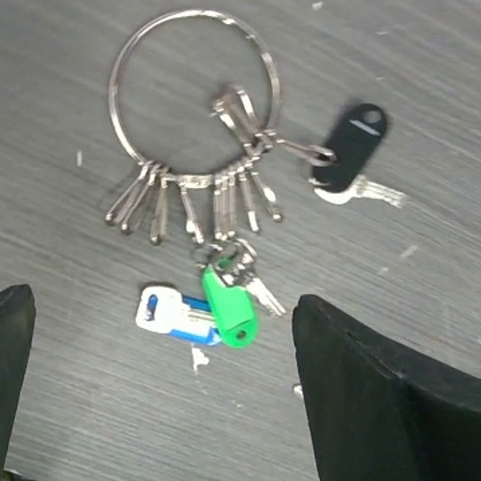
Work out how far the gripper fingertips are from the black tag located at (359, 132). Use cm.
Something like 16.2 centimeters.
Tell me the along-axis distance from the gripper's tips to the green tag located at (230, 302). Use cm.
Roughly 6.7 centimeters.
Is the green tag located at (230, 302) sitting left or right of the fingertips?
It's right for the green tag located at (230, 302).
